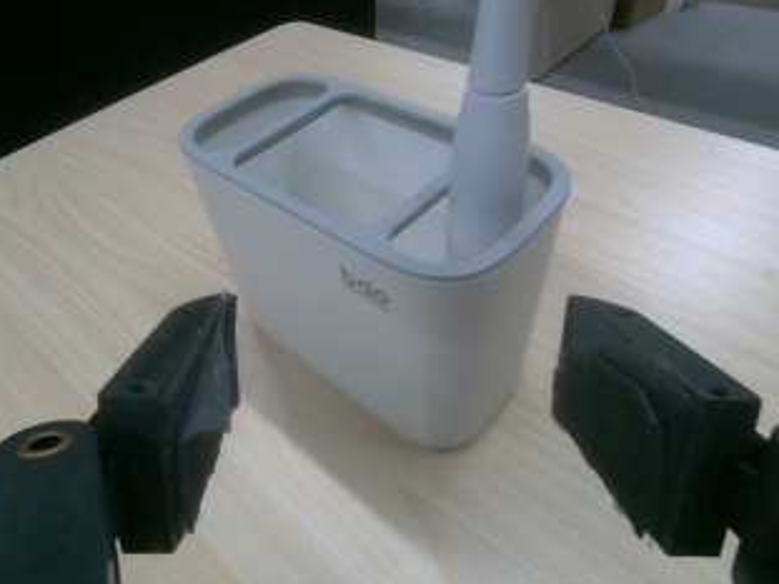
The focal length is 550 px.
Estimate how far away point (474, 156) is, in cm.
15.9
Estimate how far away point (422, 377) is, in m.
0.20
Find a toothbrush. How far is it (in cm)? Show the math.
Position in the image: (489, 144)
Opposite edges: (457, 124), (527, 128)
Size in the image = sqrt((527 - 457)**2 + (128 - 124)**2) = 70 px
Actual size ~ 1.9 cm
Distance = focal length * actual size / size in the image = 550 * 1.9 / 70 = 14.9 cm
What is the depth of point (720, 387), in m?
0.07
